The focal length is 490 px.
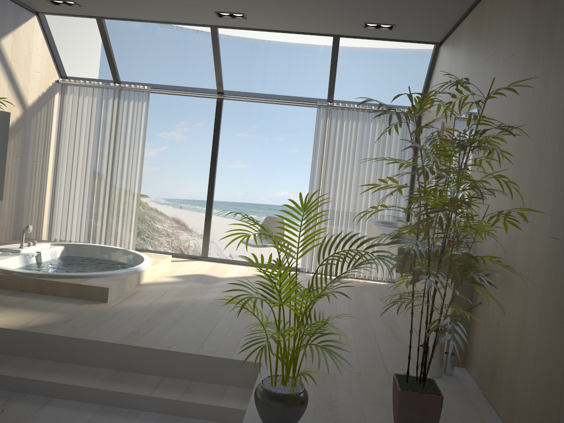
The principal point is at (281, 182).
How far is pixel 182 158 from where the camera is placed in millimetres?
15950

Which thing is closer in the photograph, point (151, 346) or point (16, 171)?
point (151, 346)

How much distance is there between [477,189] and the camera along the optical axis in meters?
2.18

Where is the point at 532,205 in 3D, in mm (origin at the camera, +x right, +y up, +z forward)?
(1302, -119, 2530)

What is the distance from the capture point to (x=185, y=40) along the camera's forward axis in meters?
15.8

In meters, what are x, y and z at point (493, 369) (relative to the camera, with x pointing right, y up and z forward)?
(1.23, -1.09, 2.82)

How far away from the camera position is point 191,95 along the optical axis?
6011 mm

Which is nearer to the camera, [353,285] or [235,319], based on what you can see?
[235,319]

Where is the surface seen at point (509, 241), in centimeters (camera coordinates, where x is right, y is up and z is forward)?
(130, -34, 279)

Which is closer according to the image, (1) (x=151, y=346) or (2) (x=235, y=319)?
(1) (x=151, y=346)

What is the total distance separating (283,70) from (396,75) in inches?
145

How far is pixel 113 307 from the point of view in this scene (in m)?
3.90

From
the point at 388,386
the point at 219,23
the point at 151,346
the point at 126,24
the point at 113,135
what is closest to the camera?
the point at 388,386

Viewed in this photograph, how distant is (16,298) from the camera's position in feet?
12.7

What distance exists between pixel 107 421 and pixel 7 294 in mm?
1812

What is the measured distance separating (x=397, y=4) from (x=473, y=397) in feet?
10.2

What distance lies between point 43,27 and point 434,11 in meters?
4.40

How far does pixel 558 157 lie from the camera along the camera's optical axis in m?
2.31

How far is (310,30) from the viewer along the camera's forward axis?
5.24m

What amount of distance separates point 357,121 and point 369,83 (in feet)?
34.6

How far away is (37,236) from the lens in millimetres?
6076

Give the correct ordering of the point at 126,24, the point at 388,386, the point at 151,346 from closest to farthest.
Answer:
the point at 388,386, the point at 151,346, the point at 126,24

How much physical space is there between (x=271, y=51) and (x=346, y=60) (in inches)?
98.1
